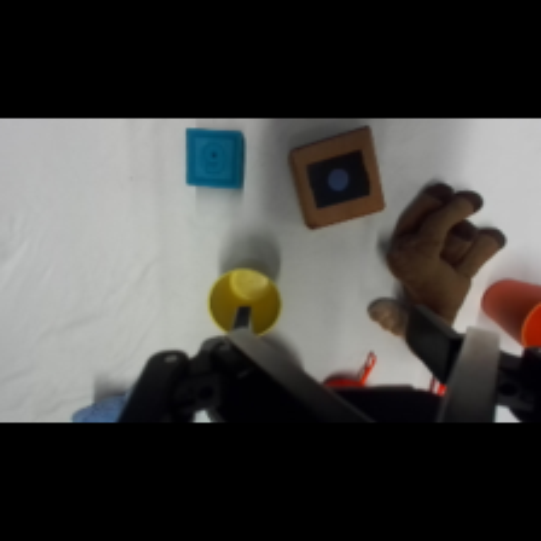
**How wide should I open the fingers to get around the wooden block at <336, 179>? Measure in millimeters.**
87 millimeters

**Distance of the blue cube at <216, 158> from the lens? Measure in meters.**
0.300 meters

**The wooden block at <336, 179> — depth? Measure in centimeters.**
31.6 centimeters

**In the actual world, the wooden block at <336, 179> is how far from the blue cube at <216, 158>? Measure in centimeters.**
13.0 centimeters

